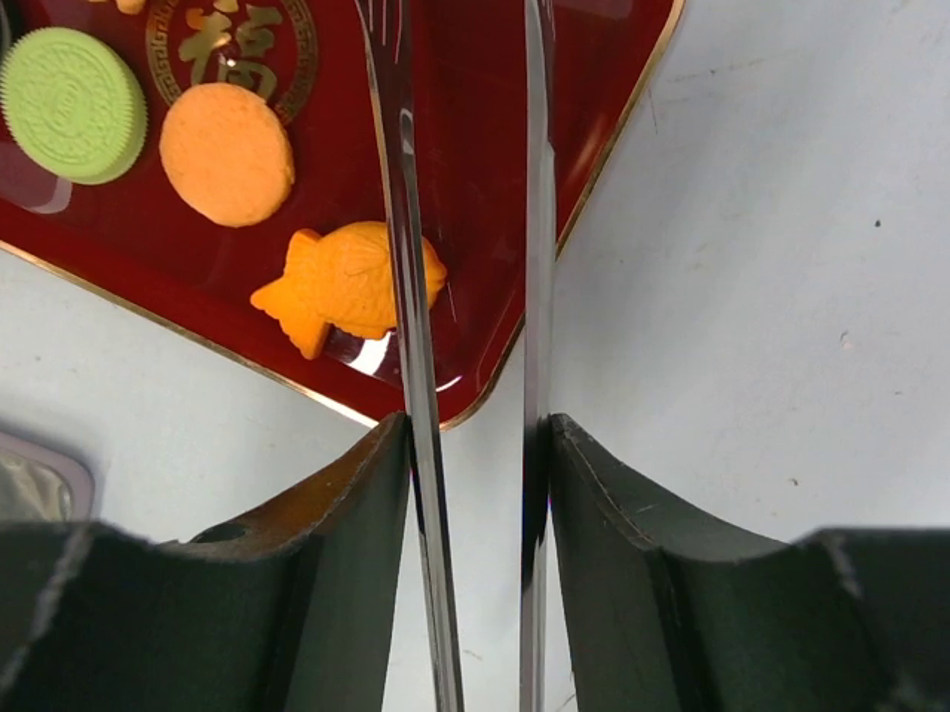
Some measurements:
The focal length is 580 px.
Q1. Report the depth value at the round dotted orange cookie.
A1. 178 mm

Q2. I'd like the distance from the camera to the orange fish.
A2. 178 mm

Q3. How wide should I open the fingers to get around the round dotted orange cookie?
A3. 43 mm

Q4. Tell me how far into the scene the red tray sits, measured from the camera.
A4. 194 mm

